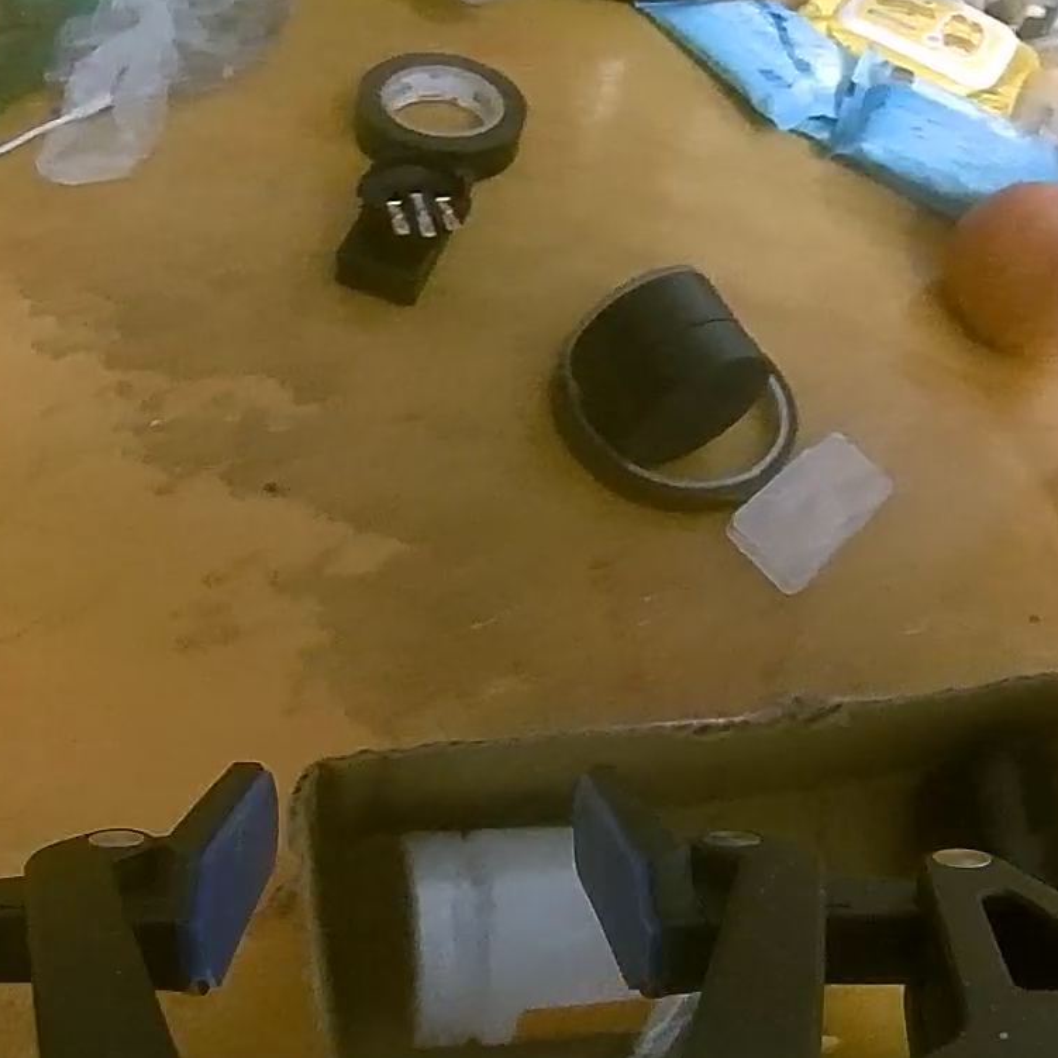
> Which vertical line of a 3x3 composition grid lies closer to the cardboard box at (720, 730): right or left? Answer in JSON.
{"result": "right"}
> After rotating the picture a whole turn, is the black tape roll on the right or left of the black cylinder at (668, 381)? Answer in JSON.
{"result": "left"}
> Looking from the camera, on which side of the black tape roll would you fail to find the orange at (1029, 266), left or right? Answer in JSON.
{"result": "left"}
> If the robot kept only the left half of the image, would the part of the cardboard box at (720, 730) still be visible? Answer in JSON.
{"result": "no"}
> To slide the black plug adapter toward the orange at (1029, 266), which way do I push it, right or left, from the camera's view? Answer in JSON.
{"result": "right"}
